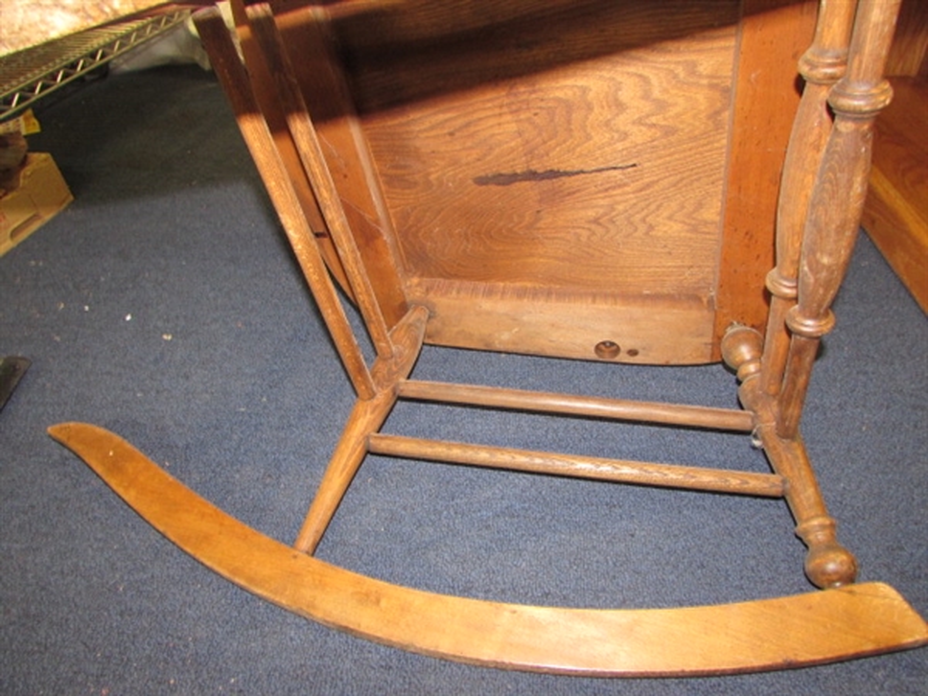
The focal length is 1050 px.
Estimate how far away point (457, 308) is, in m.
1.16
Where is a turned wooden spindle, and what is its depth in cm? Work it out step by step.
Pixel: (791, 467)
Edge pixels: (732, 328), (840, 585)
Apparent size = sqrt((840 - 732)^2 + (585 - 328)^2) = 279 px
Physical size ≈ 25.7 cm
Depth = focal length * physical size / apparent size = 1050 * 25.7 / 279 = 96.7 cm
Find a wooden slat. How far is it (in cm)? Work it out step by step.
Pixel: (282, 195)
Edge pixels: (204, 10), (368, 396)
Apparent size = sqrt((368 - 204)^2 + (396 - 10)^2) = 419 px
Physical size ≈ 36.6 cm
Depth = focal length * physical size / apparent size = 1050 * 36.6 / 419 = 91.7 cm
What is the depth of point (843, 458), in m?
1.08
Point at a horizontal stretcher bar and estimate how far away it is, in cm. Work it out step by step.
Pixel: (579, 467)
Edge pixels: (368, 443), (783, 489)
Apparent size = sqrt((783 - 368)^2 + (489 - 443)^2) = 418 px
Physical size ≈ 40.0 cm
Depth = focal length * physical size / apparent size = 1050 * 40.0 / 418 = 100.5 cm
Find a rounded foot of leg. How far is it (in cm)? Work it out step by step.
Pixel: (831, 566)
Edge pixels: (806, 562), (856, 569)
Apparent size = sqrt((856 - 806)^2 + (569 - 562)^2) = 50 px
Physical size ≈ 4.4 cm
Depth = focal length * physical size / apparent size = 1050 * 4.4 / 50 = 92.4 cm
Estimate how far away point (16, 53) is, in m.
0.75
